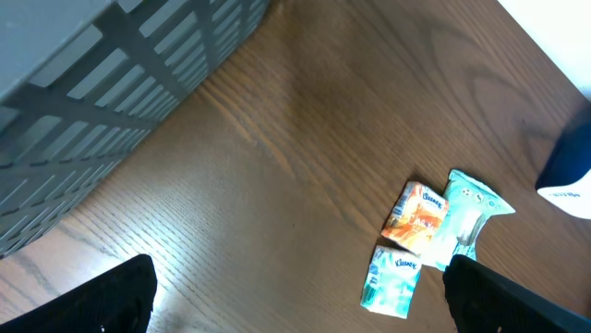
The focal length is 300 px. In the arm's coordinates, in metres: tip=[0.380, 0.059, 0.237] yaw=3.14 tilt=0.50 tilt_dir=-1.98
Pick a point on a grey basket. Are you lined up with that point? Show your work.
Grey basket: pixel (102, 92)
Spot straight below the gripper: (248, 197)
Error right in the image ≈ -0.077 m
Error up in the image ≈ 0.067 m
Image right, in the arm's axes = (cos(yaw), sin(yaw)) = (cos(3.14), sin(3.14)) = (-1.000, 0.002)
Image up, in the arm's axes = (-sin(yaw), cos(yaw)) = (-0.002, -1.000)
Move = error right × image right + error up × image up = -0.077 × (-1.000, 0.002) + 0.067 × (-0.002, -1.000) = (0.077, -0.067) m
New position = tip + move = (0.380, 0.059) + (0.077, -0.067) = (0.457, -0.008) m
Length of the move = √(0.077² + (-0.067)²) = 0.102 m
Lined up (within 0.02 m)? 0.102 ≥ 0.02, so no
